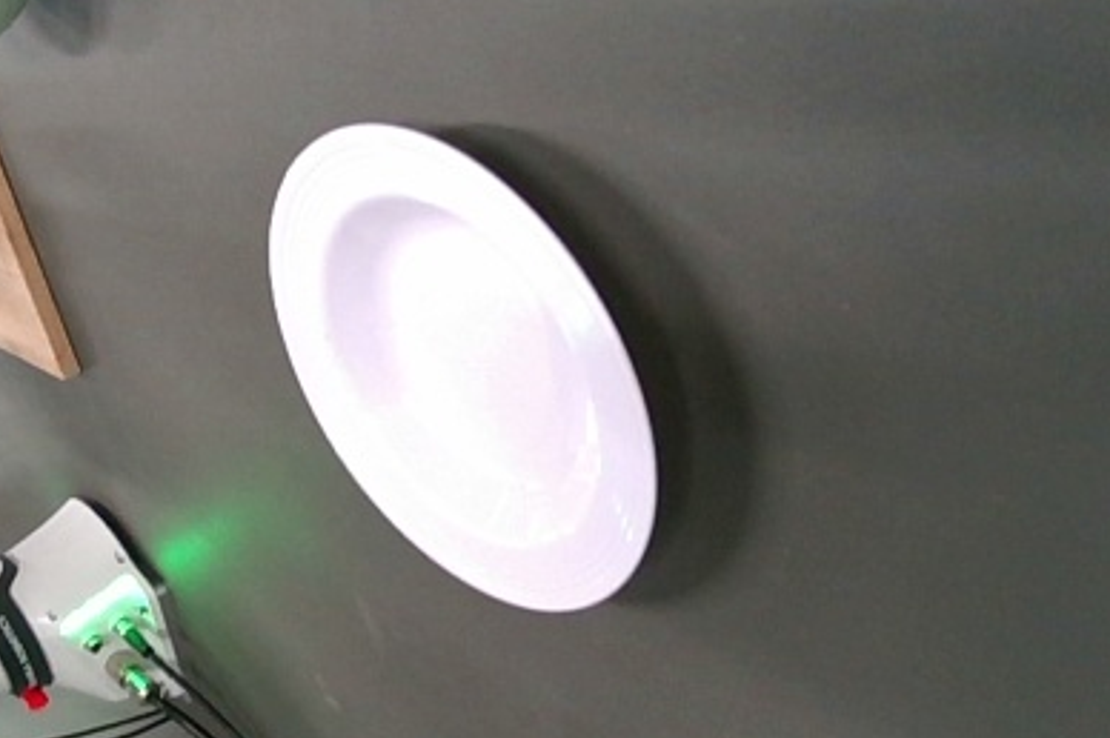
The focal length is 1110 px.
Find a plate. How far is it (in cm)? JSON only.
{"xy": [464, 367], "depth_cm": 48.0}
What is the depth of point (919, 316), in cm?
32.0
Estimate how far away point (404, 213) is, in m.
0.443
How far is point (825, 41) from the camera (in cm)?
30.3
